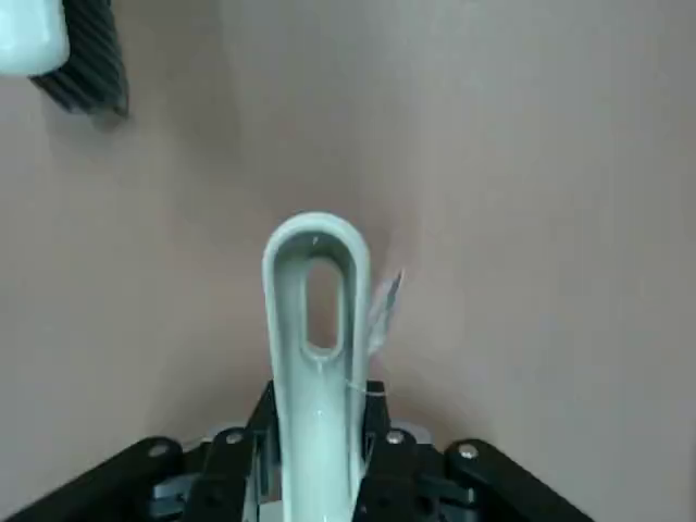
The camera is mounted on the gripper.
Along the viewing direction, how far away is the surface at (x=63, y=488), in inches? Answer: The distance between the lens and the surface at (x=63, y=488) is 3.5 inches.
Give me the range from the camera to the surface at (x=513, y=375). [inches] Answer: The z-distance from the camera to the surface at (x=513, y=375) is 9.8 inches.
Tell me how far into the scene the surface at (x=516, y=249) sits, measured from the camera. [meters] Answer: Relative to the camera, the surface at (x=516, y=249) sits at a depth of 0.241 meters.
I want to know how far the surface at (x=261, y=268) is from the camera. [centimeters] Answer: The estimated depth of the surface at (x=261, y=268) from the camera is 25.2 centimeters.
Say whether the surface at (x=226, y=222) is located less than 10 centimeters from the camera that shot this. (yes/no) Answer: No
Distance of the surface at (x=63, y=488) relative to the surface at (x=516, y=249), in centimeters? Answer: The estimated distance from the surface at (x=63, y=488) to the surface at (x=516, y=249) is 22.5 centimeters.
